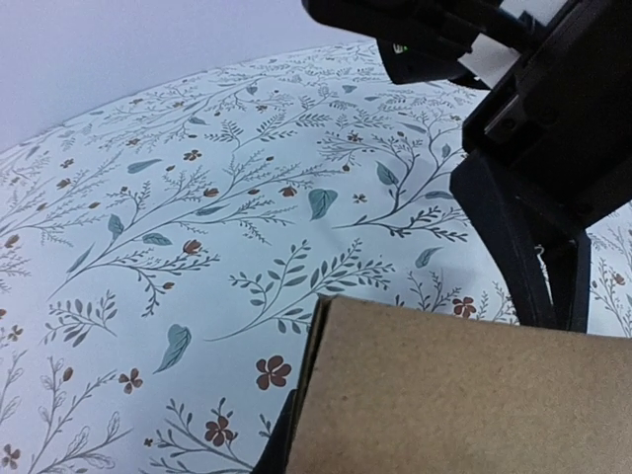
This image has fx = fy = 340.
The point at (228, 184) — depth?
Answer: About 238 mm.
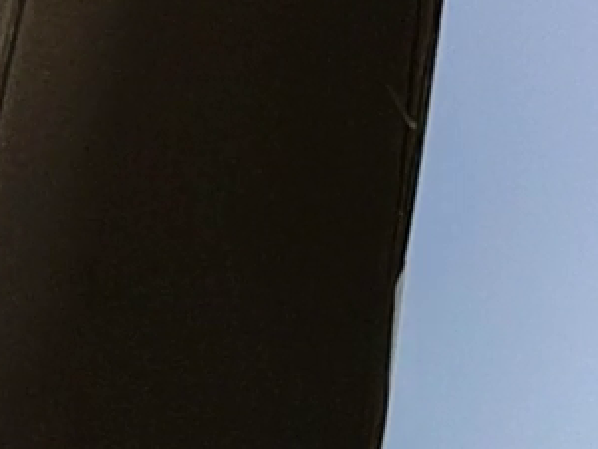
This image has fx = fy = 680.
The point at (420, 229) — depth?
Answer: About 558 mm.
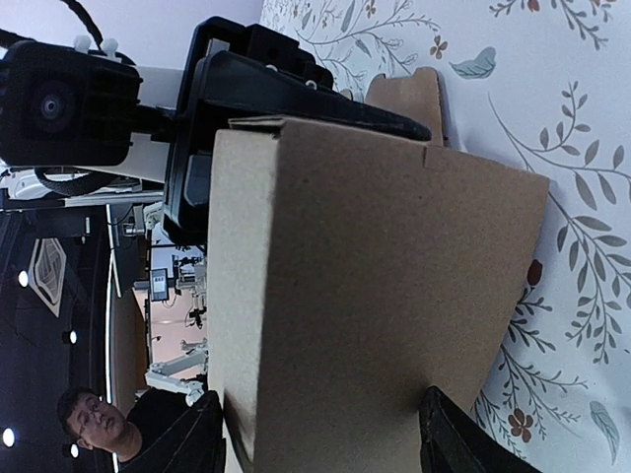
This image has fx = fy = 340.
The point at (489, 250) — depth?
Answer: About 86 mm.
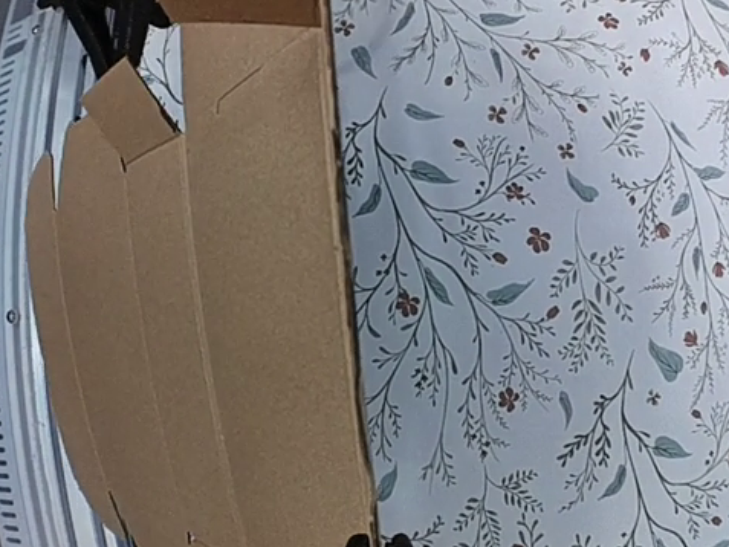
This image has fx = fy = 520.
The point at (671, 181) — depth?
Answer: About 327 mm.
